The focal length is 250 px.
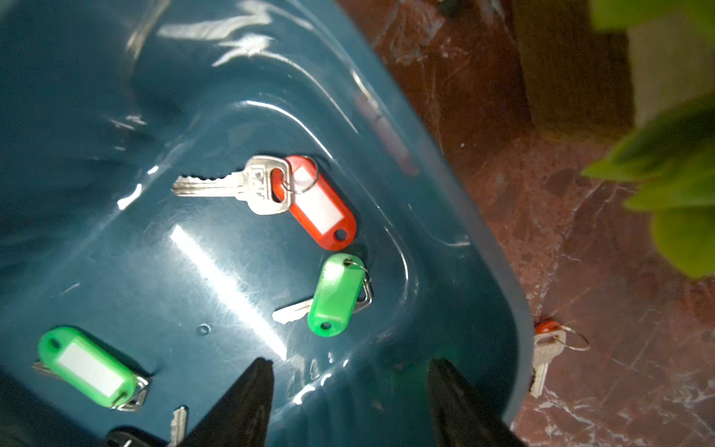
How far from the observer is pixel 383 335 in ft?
0.459

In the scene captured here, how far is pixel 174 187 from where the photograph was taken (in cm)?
11.2

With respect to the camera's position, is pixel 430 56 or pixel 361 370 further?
pixel 361 370

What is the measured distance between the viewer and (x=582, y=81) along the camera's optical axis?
9.0cm

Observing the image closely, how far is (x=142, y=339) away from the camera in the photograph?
0.129 meters

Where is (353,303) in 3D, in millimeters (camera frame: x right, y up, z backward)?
(2, -37, -128)

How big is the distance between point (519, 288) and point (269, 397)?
92 millimetres

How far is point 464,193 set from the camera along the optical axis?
0.063 metres

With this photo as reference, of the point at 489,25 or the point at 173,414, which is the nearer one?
the point at 489,25

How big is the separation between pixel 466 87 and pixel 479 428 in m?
0.124

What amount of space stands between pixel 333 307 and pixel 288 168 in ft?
0.219

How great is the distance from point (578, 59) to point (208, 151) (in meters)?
0.146

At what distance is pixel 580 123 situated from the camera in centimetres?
9.8

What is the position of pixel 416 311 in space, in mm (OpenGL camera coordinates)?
(36, -43, -133)

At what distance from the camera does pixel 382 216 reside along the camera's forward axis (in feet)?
0.407

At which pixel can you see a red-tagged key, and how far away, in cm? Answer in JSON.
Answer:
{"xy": [321, 200], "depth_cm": 11.8}

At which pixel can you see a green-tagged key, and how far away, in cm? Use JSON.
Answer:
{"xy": [337, 294], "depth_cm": 12.5}

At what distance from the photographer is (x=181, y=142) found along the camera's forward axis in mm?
109

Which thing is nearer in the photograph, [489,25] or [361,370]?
[489,25]
